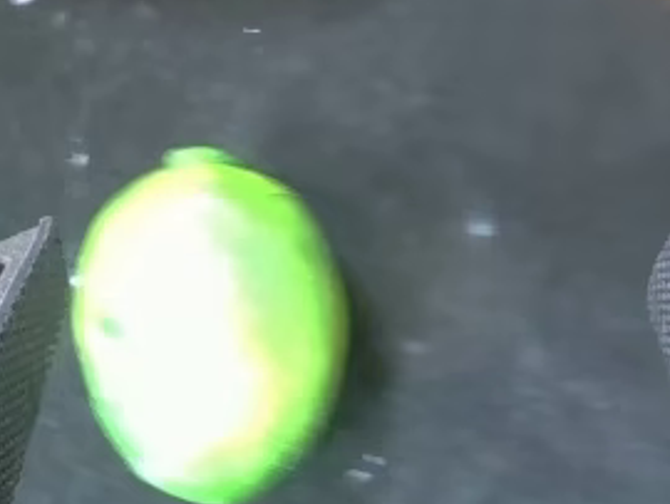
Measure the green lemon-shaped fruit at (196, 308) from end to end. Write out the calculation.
Actual size: about 7.2 cm
Edge pixels: (114, 200), (305, 451)
Apparent size = sqrt((305 - 114)^2 + (451 - 200)^2) = 315 px
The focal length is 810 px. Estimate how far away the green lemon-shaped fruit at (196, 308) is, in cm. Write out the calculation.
Distance = focal length * actual size / apparent size = 810 * 7.2 / 315 = 18.5 cm
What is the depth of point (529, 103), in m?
0.216
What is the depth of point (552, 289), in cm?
21.1
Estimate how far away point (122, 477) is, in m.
0.233
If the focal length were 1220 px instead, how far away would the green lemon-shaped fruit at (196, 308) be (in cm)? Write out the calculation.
Distance = focal length * actual size / apparent size = 1220 * 7.2 / 315 = 27.9 cm
